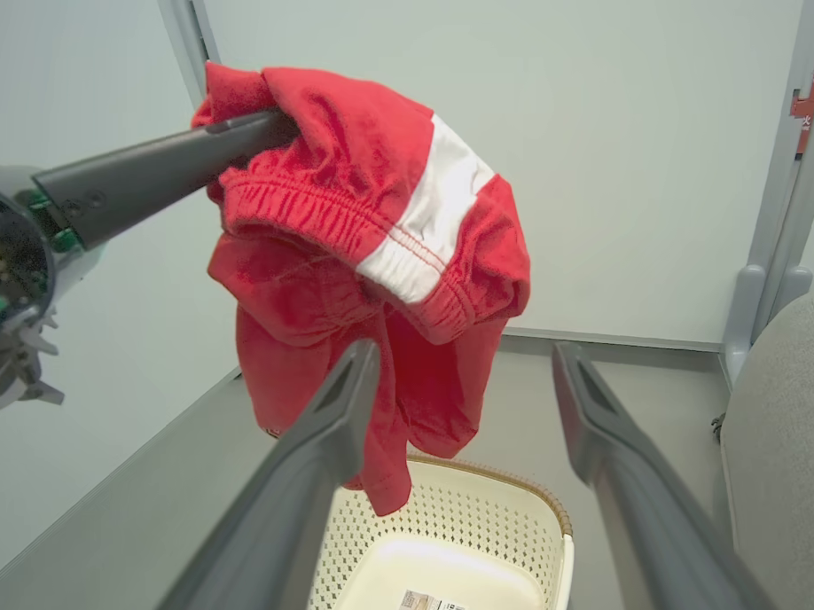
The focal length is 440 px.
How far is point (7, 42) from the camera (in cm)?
50.5
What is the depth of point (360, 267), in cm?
14.2
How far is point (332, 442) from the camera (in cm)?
8.2
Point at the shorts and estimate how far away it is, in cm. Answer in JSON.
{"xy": [326, 186], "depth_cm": 14.3}
